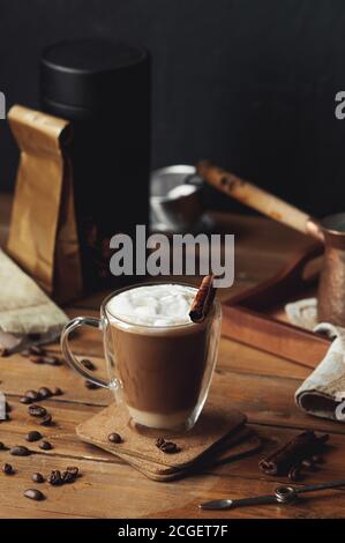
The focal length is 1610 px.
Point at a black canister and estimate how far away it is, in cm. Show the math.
Position in the image: (103, 139)
Opposite edges: (94, 39), (112, 282)
Size in pixels = sqrt((112 - 94)^2 + (282 - 39)^2) = 244 px
True size: about 19.8 cm
Distance from the camera = focal length * true size / size in pixels = 1610 * 19.8 / 244 = 130.6 cm
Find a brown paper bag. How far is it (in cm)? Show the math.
Position in the image: (44, 205)
Opposite edges: (32, 110), (60, 302)
Size in pixels = sqrt((60 - 32)^2 + (302 - 110)^2) = 194 px
True size: about 15.9 cm
Distance from the camera = focal length * true size / size in pixels = 1610 * 15.9 / 194 = 132.0 cm
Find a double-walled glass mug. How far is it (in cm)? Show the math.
Position in the image: (155, 364)
Opposite edges: (65, 327), (209, 386)
Size in pixels = sqrt((209 - 65)^2 + (386 - 327)^2) = 156 px
True size: about 10.7 cm
Distance from the camera = focal length * true size / size in pixels = 1610 * 10.7 / 156 = 110.4 cm
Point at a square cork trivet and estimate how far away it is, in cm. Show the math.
Position in the image: (147, 438)
Opposite edges: (80, 437), (244, 423)
Size in pixels = sqrt((244 - 80)^2 + (437 - 423)^2) = 165 px
True size: about 11.5 cm
Distance from the camera = focal length * true size / size in pixels = 1610 * 11.5 / 165 = 112.2 cm
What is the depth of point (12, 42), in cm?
154.2
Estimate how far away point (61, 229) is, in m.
1.317
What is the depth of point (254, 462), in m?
1.108
